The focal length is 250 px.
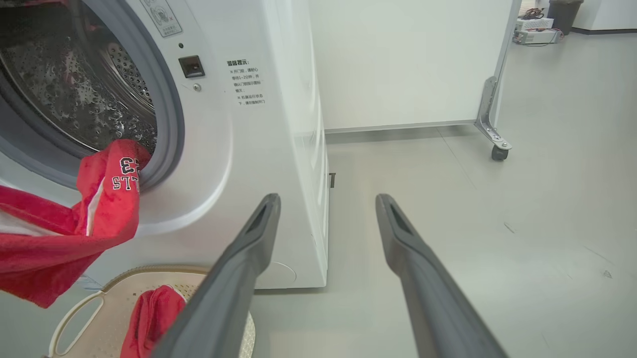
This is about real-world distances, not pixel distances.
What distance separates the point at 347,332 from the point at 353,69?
732 millimetres

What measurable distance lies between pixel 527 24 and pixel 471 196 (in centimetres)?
252.9

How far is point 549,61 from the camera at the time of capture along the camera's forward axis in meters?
1.548

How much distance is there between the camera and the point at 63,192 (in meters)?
0.370

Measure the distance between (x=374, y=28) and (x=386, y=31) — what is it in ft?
0.122

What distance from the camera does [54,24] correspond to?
1.442 ft

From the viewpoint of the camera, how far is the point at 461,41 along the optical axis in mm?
697

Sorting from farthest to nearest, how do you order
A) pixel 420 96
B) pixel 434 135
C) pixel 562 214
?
pixel 434 135
pixel 420 96
pixel 562 214

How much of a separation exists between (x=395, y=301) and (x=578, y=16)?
122.05 inches

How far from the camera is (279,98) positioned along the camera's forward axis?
0.256 meters

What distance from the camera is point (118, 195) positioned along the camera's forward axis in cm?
29.5

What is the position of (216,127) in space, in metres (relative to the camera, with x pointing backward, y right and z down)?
(-0.292, -0.120, -0.083)

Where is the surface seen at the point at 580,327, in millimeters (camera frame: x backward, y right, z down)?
(-403, 467, 234)

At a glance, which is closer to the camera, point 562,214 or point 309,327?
point 309,327

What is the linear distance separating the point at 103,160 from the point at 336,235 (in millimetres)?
485

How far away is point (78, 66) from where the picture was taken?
1.618 ft

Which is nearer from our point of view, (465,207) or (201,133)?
(201,133)

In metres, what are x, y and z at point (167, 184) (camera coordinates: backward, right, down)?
(-0.353, -0.217, -0.017)

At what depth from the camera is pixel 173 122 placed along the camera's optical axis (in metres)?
0.289

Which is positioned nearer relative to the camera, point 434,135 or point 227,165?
point 227,165

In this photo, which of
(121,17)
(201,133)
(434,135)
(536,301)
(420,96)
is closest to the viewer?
(121,17)

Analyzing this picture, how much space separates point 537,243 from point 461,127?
60.1 centimetres

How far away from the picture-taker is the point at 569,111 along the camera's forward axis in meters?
0.996
